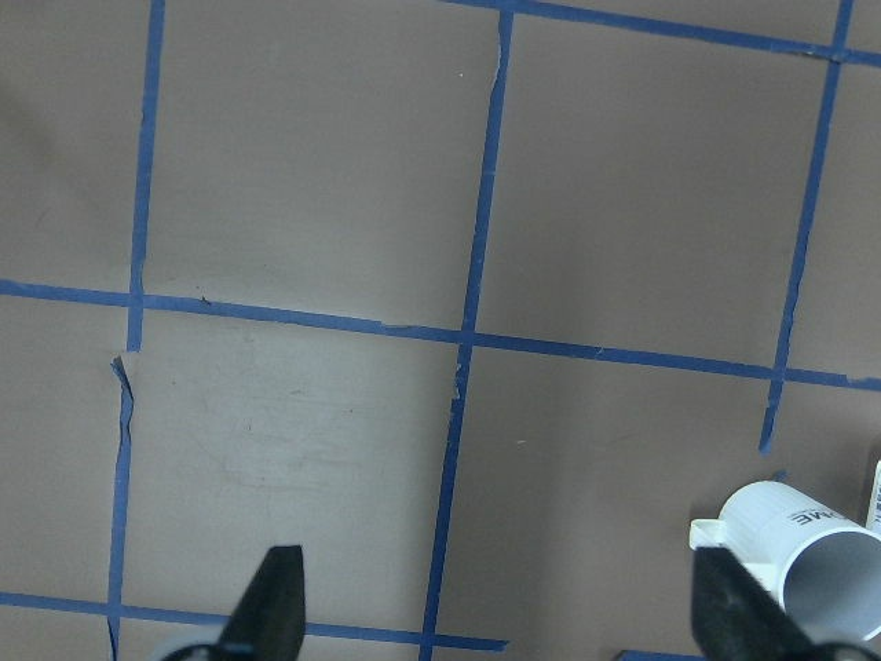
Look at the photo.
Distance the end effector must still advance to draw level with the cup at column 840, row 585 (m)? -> approximately 0.273 m
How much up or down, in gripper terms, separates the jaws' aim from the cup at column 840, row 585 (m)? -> 0.152 m down
